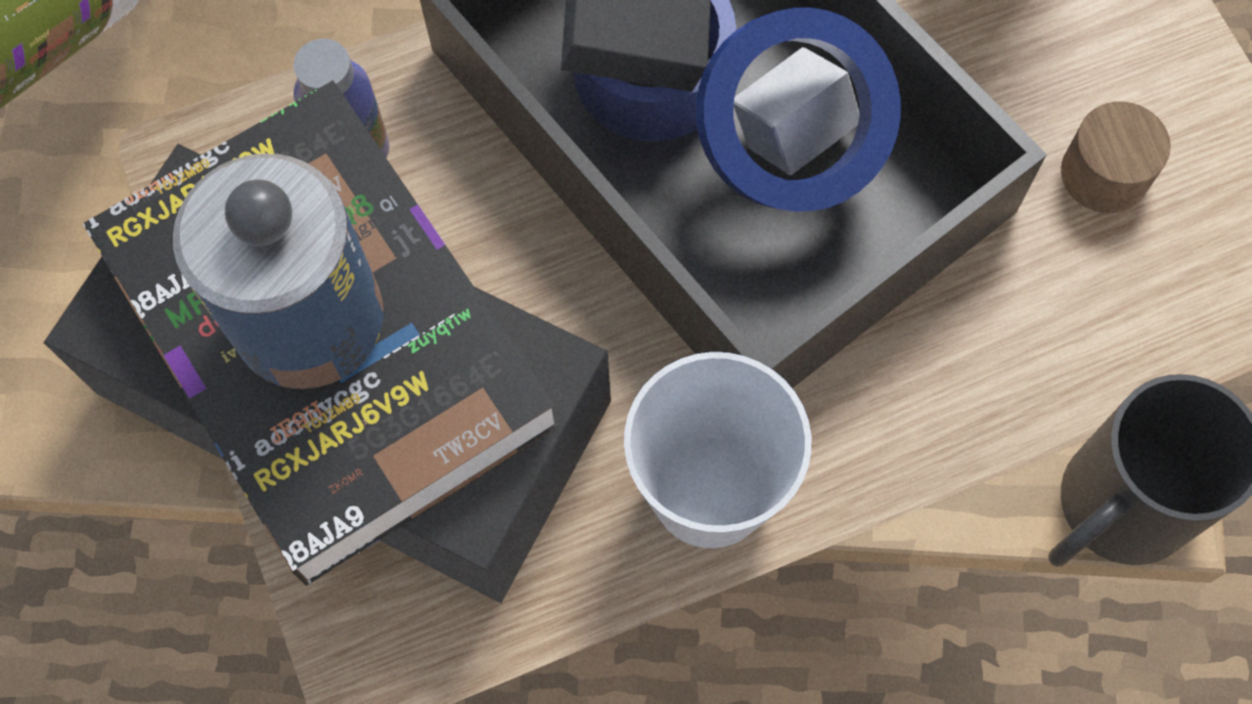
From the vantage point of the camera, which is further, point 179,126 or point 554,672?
point 554,672

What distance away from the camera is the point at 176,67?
3.177 ft

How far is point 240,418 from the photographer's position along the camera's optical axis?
0.77 m

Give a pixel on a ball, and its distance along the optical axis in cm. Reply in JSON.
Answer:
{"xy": [258, 212], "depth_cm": 65.3}

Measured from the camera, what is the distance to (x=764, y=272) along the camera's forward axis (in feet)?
3.00

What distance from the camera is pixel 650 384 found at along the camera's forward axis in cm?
79.4

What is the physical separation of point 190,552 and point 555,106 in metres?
0.73

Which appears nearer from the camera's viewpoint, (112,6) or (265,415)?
(265,415)

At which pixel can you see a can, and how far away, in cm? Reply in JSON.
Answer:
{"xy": [287, 285], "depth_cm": 67.1}

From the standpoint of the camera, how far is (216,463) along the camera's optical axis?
885 millimetres

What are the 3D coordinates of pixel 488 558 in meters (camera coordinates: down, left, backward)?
(0.100, 0.067, -0.777)

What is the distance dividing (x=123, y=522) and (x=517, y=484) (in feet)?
2.74

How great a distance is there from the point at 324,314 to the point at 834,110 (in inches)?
13.66

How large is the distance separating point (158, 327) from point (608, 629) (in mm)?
279

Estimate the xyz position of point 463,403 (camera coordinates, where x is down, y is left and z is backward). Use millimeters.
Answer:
(25, 78, -768)

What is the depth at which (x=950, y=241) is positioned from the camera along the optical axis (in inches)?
34.11

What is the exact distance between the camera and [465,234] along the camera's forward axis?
0.93 m

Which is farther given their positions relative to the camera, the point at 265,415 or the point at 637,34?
the point at 637,34

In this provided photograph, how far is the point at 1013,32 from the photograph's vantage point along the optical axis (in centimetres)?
96.8
